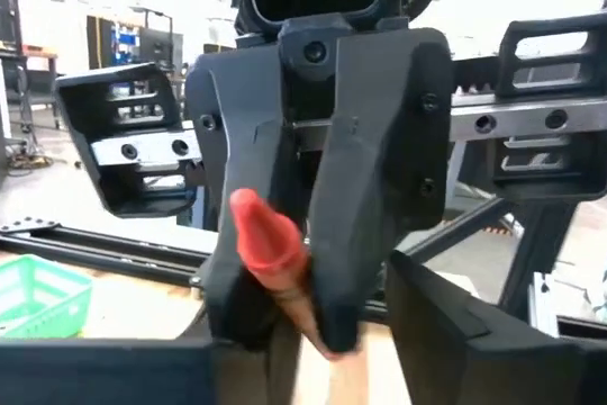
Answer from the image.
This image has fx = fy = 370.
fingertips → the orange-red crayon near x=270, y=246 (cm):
5.6
